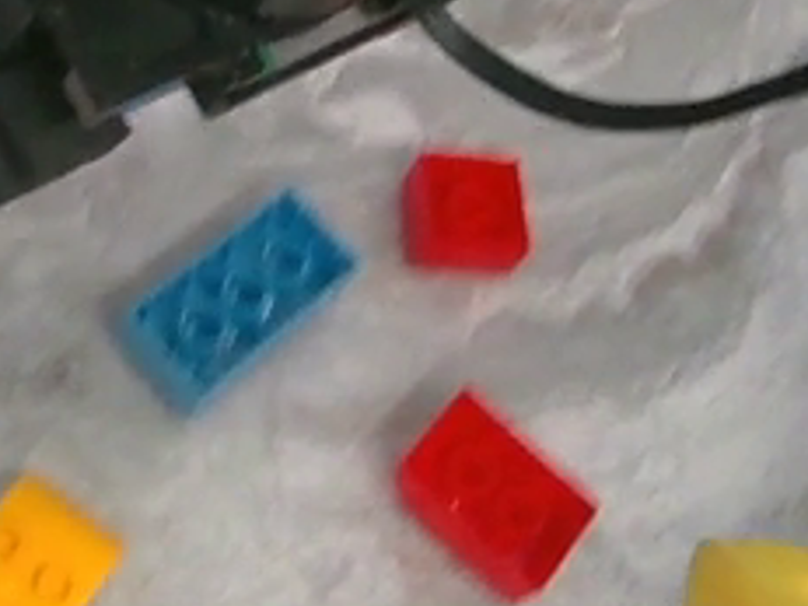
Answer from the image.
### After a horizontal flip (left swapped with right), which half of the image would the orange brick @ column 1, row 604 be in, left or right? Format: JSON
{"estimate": "right"}

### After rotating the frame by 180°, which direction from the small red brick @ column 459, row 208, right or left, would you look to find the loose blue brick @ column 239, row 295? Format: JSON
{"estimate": "right"}

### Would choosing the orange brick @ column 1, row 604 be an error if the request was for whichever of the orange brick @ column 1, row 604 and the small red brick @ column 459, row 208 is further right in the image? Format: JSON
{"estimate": "yes"}

